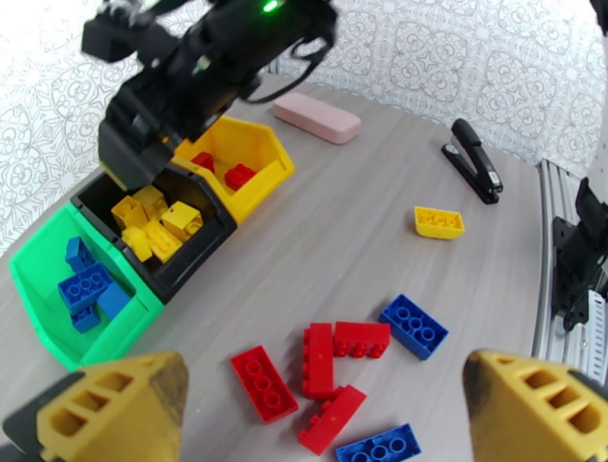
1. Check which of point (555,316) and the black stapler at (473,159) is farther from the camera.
the black stapler at (473,159)
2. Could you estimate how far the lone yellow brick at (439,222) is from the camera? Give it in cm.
~37.7 cm
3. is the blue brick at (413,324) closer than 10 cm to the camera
nope
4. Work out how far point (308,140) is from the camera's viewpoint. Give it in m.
~0.519 m
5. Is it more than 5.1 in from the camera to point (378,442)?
yep
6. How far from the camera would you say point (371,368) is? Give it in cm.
~26.6 cm
